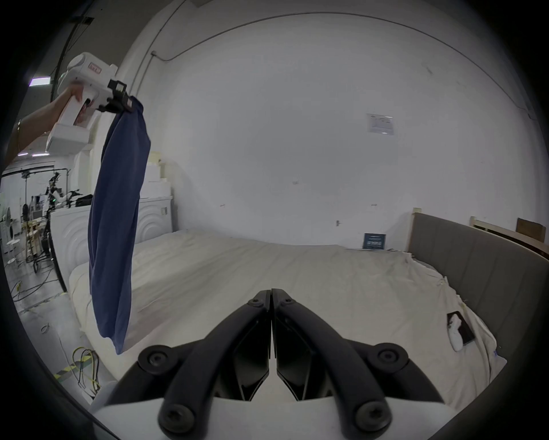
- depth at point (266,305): 8.5 centimeters.
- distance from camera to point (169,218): 133.6 centimeters.
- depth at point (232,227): 130.5 centimeters.
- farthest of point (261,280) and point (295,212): Point (295,212).
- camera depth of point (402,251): 88.8 centimeters.
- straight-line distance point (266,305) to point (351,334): 41.3 centimeters.
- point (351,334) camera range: 33.3 centimeters.
